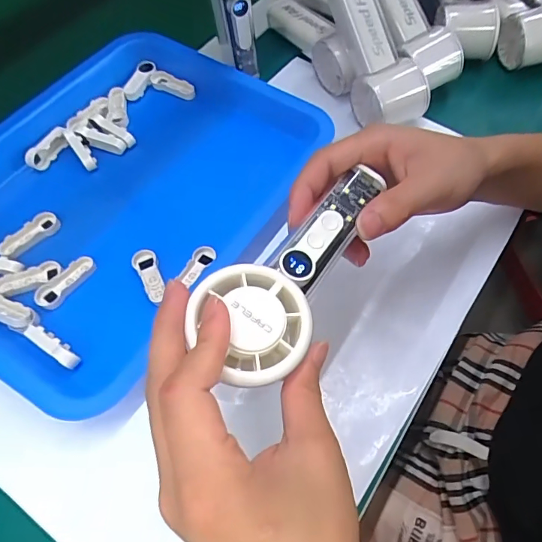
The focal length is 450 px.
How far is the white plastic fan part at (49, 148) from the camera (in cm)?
41.3
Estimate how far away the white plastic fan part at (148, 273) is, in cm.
36.4
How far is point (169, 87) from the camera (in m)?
0.455
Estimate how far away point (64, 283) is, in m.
0.350
